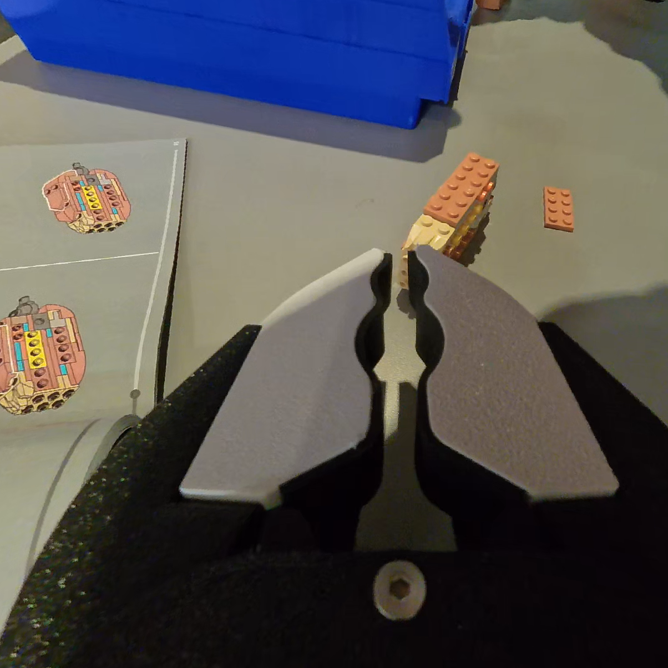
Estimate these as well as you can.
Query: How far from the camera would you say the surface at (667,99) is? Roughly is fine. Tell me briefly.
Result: Estimated at 29 cm.
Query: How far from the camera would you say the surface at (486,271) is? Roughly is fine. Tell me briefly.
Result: Estimated at 21 cm.
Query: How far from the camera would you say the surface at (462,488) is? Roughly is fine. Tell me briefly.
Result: Estimated at 7 cm.
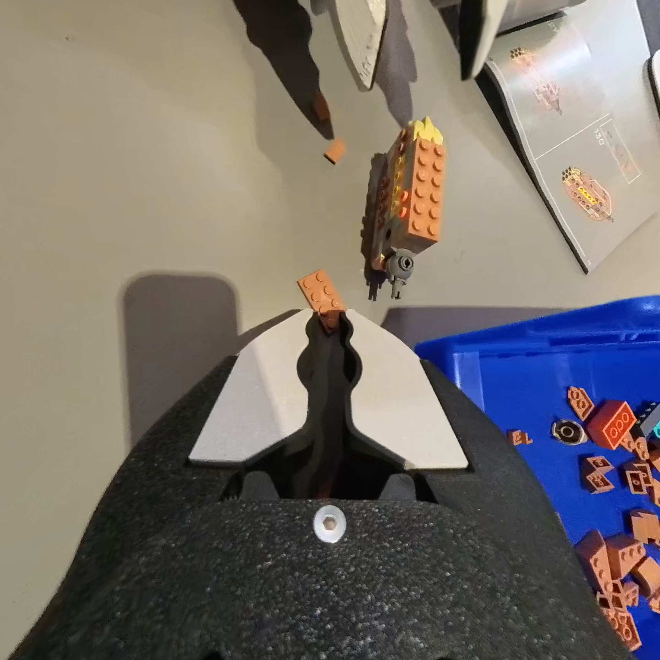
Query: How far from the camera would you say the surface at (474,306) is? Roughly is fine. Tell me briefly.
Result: Estimated at 18 cm.
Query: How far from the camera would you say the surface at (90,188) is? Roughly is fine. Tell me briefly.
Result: Estimated at 12 cm.
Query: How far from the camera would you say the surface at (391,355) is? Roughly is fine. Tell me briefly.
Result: Estimated at 10 cm.
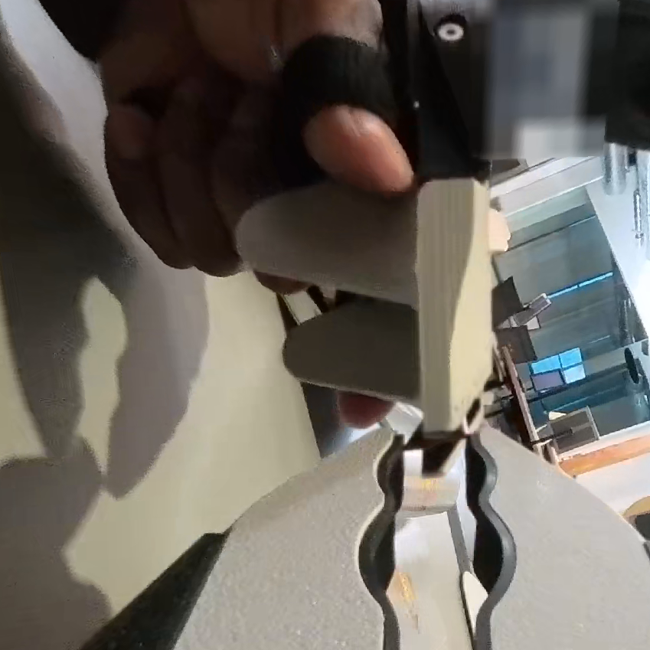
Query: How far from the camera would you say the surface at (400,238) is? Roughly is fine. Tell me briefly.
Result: Estimated at 15 cm.
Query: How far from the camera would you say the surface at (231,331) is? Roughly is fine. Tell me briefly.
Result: Estimated at 29 cm.
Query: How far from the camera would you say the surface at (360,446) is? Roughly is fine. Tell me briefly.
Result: Estimated at 12 cm.
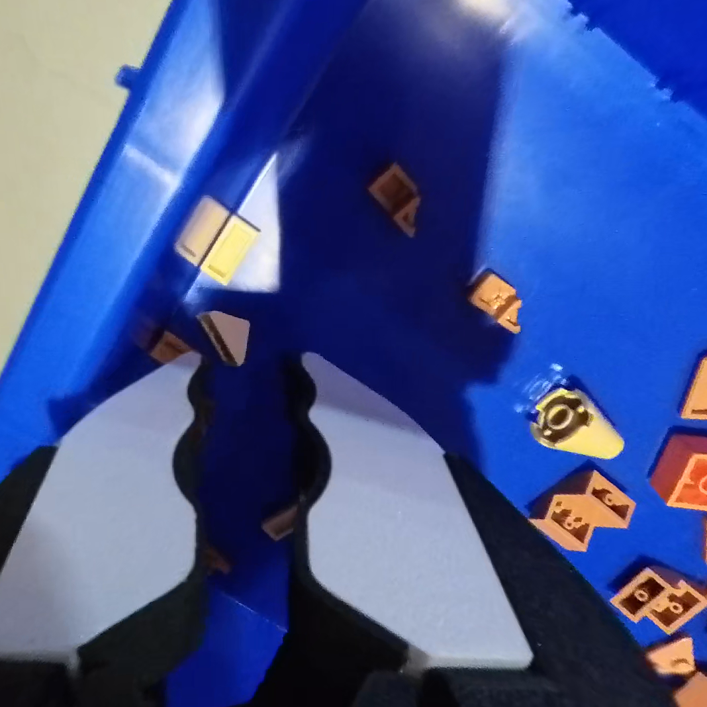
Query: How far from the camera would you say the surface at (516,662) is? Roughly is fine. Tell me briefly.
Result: Estimated at 7 cm.
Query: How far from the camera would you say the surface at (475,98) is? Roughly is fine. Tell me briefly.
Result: Estimated at 13 cm.
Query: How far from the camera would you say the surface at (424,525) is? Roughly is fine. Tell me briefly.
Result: Estimated at 8 cm.
